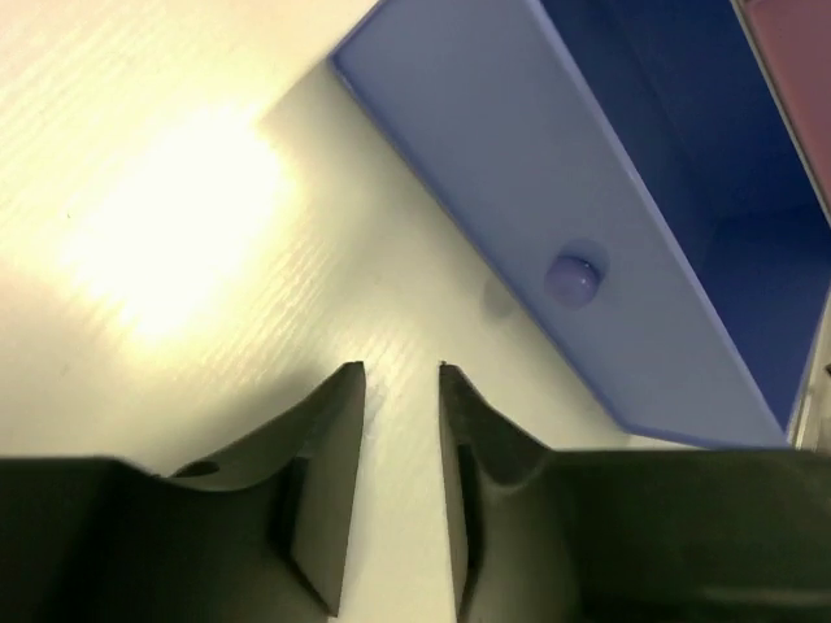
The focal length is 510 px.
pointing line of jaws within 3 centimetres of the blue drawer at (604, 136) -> no
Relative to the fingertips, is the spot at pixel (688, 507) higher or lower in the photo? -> In the photo, the spot at pixel (688, 507) appears lower than the fingertips.
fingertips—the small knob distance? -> The gap is 7.3 centimetres.
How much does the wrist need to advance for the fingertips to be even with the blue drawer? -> 3.5 centimetres along the approach axis.
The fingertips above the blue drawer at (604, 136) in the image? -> No.
